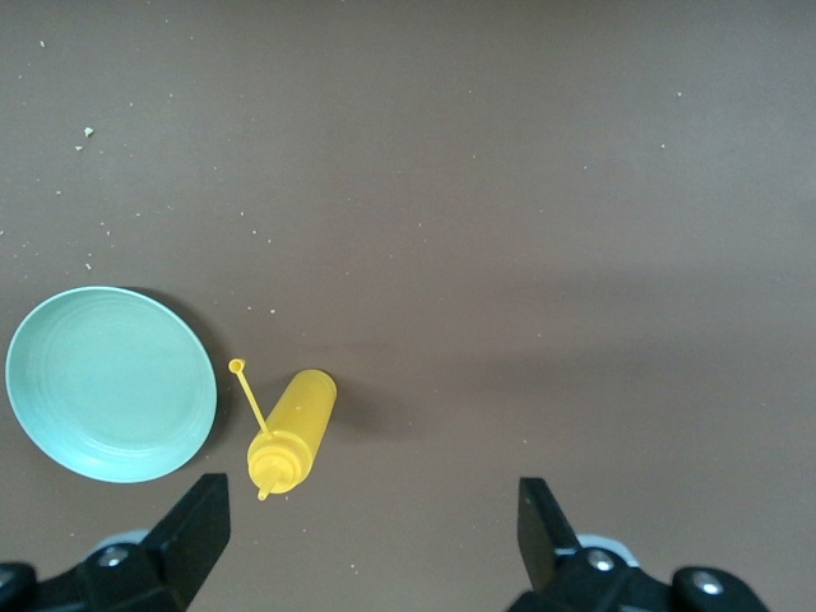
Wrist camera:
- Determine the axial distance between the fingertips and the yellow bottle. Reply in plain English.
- In the pointing direction, the distance still to close between the jaws and the yellow bottle is 177 mm.
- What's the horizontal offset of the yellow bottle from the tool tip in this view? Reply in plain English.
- The sideways correction needed to align the end effector with the yellow bottle is 78 mm to the left.
